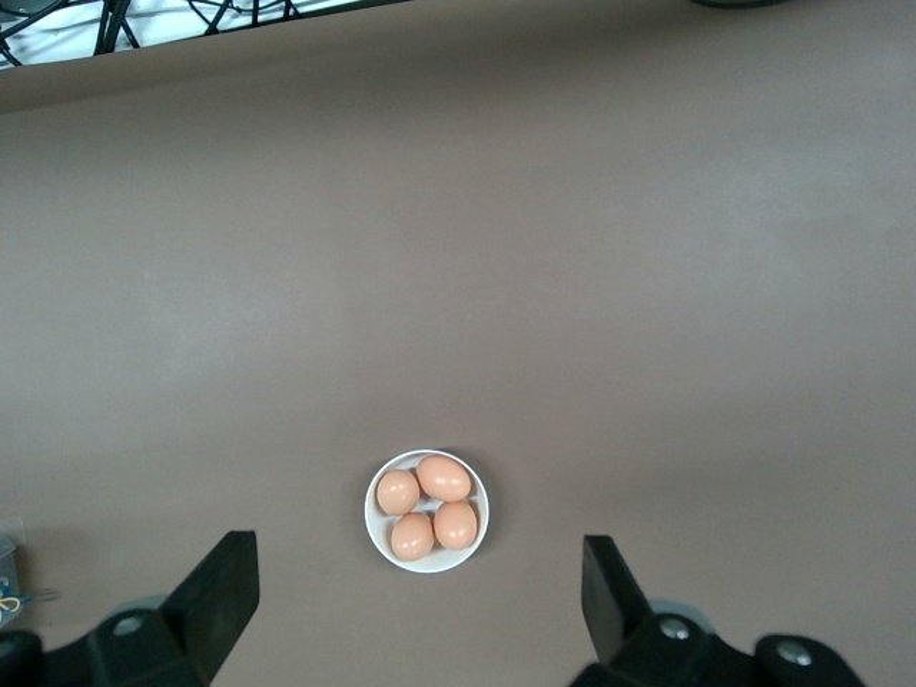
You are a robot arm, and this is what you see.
If the bowl at pixel <444, 558> were laid flat and centered on top of the brown egg at pixel <455, 521>, would it overhang the edges?

Yes

Suppose the bowl at pixel <444, 558> and the brown egg at pixel <455, 521> traded containers that were each made to measure. Which would end up not fitting, the brown egg at pixel <455, 521> or the bowl at pixel <444, 558>?

The bowl

